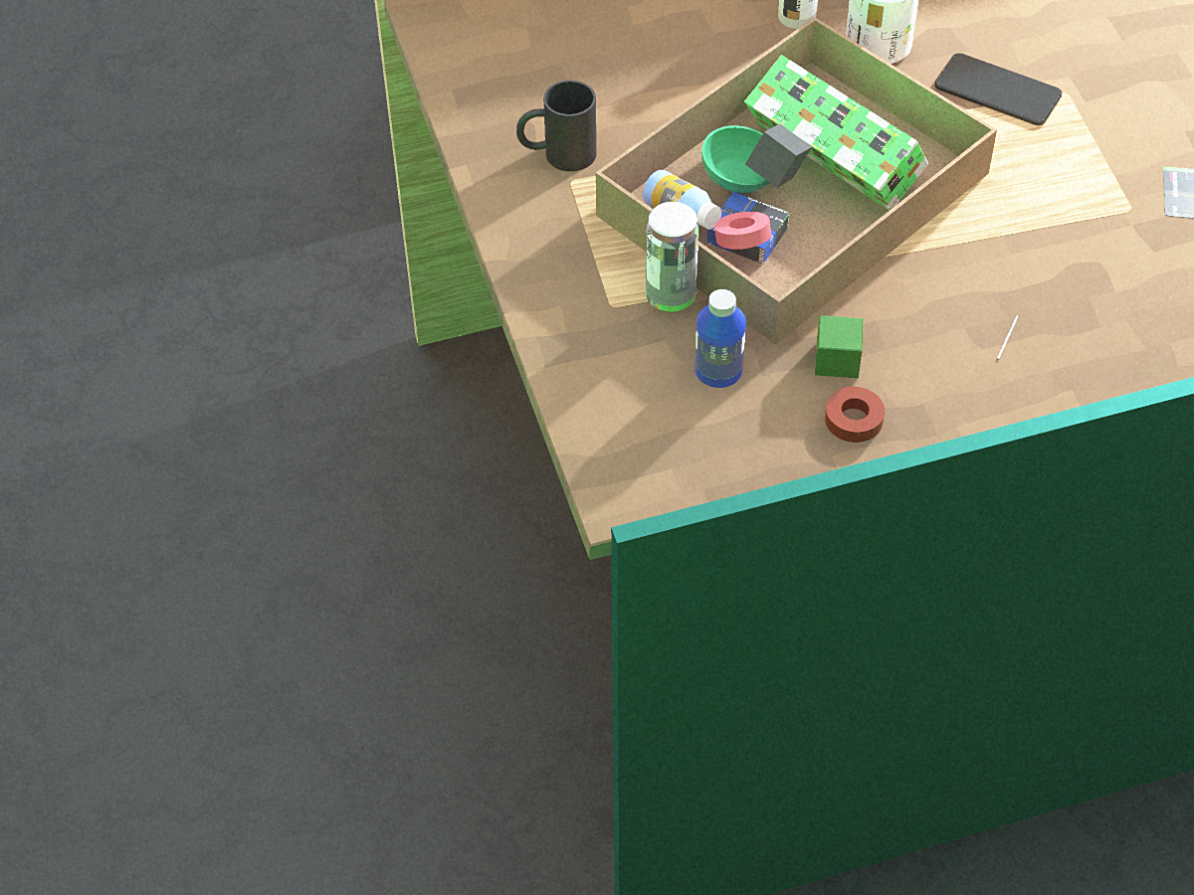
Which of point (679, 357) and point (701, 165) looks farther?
point (701, 165)

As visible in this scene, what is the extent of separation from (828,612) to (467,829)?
32.01 inches

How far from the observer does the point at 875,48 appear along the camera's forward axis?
8.919ft

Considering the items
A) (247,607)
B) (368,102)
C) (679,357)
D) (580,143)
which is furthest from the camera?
(368,102)

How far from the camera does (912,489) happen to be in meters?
2.132

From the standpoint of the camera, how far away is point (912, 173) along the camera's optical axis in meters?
2.560

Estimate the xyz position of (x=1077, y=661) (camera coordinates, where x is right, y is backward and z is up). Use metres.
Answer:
(0.588, -2.545, -0.263)

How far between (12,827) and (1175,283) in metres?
1.712

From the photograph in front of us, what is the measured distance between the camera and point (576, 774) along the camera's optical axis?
291.7 cm

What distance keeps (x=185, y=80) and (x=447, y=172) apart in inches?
52.25

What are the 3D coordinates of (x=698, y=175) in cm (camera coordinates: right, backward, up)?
(12.9, -262.0, 34.3)

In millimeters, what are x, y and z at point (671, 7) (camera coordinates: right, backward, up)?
(101, -2823, 598)

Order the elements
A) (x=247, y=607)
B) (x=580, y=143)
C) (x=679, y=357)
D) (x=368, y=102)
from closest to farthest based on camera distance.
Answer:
(x=679, y=357) < (x=580, y=143) < (x=247, y=607) < (x=368, y=102)

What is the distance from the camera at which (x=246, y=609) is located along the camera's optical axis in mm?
3093

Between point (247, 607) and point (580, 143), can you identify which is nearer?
point (580, 143)

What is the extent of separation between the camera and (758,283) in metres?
2.409

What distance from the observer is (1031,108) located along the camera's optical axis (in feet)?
8.794

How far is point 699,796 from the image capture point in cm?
251.6

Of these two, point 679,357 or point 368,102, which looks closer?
point 679,357

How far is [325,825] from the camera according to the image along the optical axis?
287.2 cm

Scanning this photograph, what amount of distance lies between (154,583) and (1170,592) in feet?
4.907

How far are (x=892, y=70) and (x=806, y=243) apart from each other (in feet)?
0.891

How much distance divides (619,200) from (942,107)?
43.4 cm
